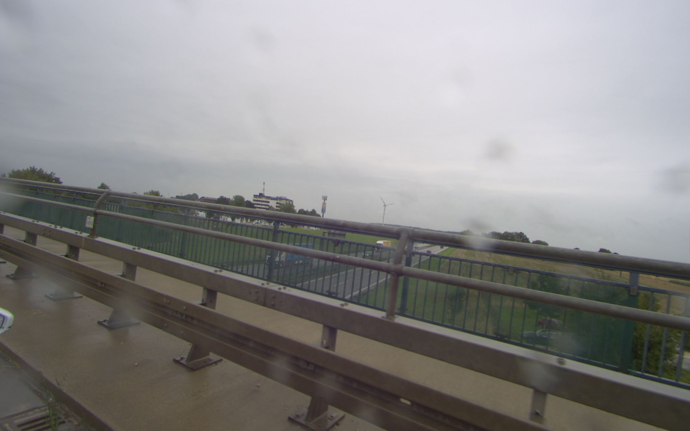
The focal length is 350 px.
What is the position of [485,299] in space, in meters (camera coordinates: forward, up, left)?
(4.43, -0.90, -1.74)

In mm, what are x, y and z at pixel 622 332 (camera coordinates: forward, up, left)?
(3670, -1067, -2863)

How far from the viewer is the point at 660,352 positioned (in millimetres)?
11144

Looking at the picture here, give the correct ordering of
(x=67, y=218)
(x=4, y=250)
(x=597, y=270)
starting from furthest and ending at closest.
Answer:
(x=597, y=270), (x=67, y=218), (x=4, y=250)

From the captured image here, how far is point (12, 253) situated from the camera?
483 centimetres

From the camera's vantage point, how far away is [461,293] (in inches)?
181

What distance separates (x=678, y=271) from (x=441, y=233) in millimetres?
1165

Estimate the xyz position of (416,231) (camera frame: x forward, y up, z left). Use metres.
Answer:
(2.39, -0.04, -0.47)

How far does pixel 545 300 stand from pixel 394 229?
2.65 meters

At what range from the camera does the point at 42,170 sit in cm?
7623

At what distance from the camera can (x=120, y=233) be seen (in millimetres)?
8651

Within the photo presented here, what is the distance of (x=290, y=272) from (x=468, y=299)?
114 inches

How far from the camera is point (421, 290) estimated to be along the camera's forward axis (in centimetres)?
482

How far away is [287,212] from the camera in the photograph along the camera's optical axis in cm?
287

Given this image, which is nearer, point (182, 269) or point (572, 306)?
point (572, 306)

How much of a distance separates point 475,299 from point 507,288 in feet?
1.31

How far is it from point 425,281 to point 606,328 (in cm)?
201

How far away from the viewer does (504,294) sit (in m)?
4.31

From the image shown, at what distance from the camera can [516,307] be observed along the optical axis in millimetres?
4226

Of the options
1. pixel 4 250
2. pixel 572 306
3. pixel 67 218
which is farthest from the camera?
pixel 67 218

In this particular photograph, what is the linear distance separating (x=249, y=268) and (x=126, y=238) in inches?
160

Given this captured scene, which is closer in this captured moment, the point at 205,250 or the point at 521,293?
the point at 521,293
